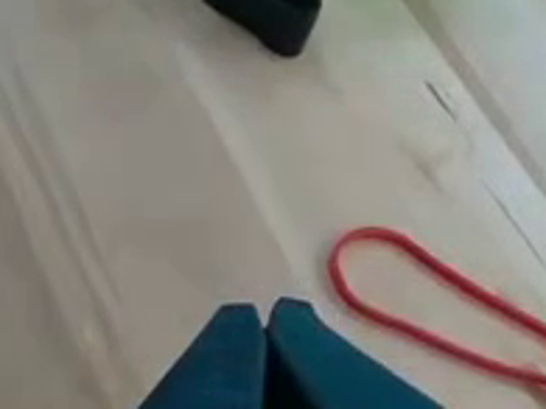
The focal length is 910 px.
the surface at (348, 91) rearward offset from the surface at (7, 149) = 0.048 meters.
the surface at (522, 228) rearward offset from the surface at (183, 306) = 0.046 meters.
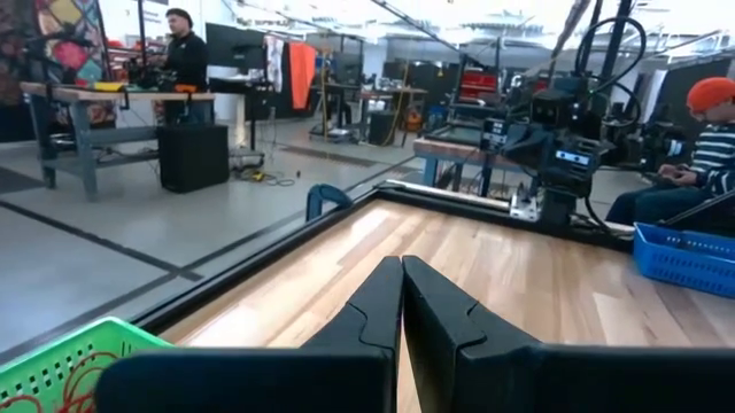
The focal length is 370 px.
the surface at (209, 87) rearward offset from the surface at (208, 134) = 0.609 meters.
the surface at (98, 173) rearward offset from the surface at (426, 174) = 1.713 meters.
